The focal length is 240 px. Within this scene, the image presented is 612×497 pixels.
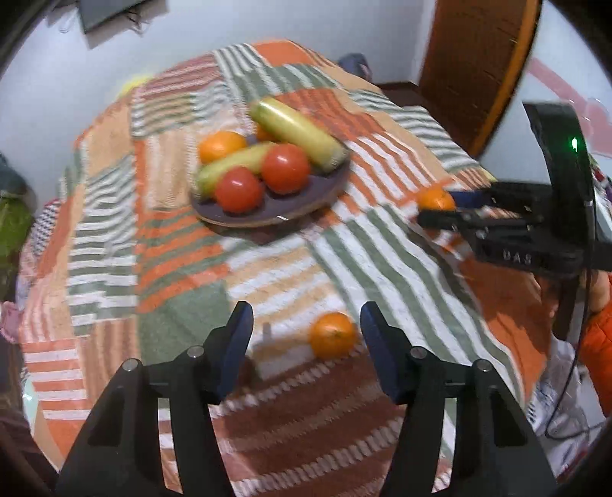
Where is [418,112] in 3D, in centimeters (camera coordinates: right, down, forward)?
(20.9, -25.1, 35.3)

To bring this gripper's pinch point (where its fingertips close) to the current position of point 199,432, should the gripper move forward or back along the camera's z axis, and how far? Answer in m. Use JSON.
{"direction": "back", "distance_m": 0.086}

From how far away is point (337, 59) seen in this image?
1.216 meters

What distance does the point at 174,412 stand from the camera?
0.049 m

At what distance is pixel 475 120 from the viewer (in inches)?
50.05

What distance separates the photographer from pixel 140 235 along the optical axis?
229 millimetres

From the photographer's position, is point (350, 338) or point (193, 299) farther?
point (193, 299)

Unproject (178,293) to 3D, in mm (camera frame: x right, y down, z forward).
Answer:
(-120, 43, 194)

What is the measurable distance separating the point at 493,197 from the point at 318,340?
0.196 metres

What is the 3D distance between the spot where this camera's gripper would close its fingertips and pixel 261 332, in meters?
0.066

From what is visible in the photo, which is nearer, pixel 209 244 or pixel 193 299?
pixel 193 299

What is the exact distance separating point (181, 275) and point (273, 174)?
5.13 inches

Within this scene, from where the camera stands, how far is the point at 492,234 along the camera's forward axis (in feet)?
0.383

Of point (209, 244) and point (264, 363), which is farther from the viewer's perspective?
point (209, 244)

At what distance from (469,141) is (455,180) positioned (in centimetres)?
166.1

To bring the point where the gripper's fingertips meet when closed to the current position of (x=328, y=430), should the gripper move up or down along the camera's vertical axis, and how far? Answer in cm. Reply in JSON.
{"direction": "down", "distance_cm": 9.7}

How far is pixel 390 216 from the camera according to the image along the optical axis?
229mm

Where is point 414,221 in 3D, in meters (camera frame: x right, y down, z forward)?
(0.112, -0.026, 0.226)

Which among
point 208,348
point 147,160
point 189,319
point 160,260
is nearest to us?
point 208,348

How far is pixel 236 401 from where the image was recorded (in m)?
0.142

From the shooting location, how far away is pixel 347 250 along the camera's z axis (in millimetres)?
212

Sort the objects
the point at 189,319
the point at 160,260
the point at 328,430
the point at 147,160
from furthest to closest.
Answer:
the point at 147,160 > the point at 160,260 > the point at 189,319 > the point at 328,430

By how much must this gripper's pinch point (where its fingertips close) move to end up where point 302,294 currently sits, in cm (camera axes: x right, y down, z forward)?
(-0.3, 0.5, 6.1)

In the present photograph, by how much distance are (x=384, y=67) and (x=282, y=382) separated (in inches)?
82.92

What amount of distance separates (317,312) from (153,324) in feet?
0.522

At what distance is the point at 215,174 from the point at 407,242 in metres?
0.203

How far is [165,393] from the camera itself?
0.062m
